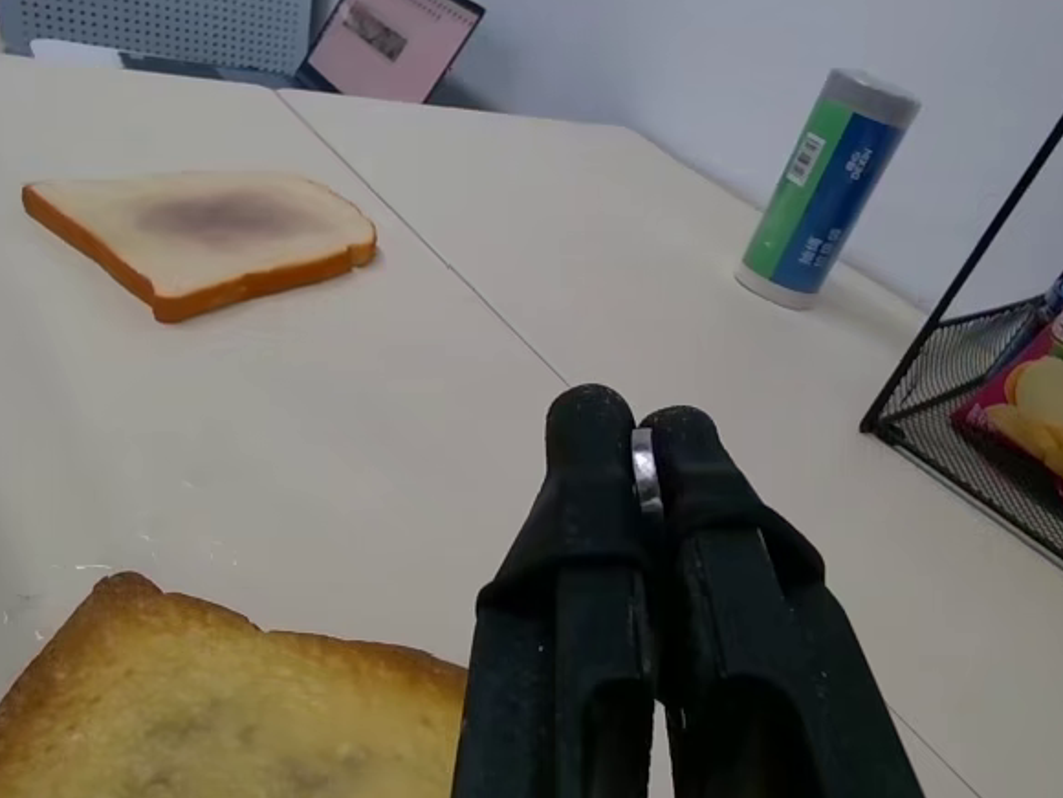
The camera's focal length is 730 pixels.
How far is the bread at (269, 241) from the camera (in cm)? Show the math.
Physical span ≈ 12.4 cm
Edges: (87, 253), (374, 235)
Span in the image = √((374 - 87)² + (253 - 235)²) = 288 px
Depth = focal length × physical span / span in the image = 730 × 12.4 / 288 = 31.4 cm
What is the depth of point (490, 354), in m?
0.33
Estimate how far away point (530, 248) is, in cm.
44.6
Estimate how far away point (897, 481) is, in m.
0.34
